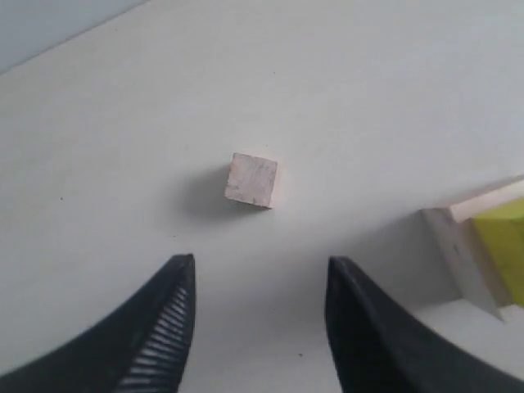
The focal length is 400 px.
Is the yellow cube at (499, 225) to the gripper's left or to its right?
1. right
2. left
1.
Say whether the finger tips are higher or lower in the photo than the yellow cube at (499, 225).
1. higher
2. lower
2.
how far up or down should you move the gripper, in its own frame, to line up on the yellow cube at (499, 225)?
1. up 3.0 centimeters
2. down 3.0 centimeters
2.
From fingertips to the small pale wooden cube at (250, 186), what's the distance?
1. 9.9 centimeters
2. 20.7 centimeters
2.
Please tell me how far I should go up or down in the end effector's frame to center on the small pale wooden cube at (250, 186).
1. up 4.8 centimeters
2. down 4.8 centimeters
2.
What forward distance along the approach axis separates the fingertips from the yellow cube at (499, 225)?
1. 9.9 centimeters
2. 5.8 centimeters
1.
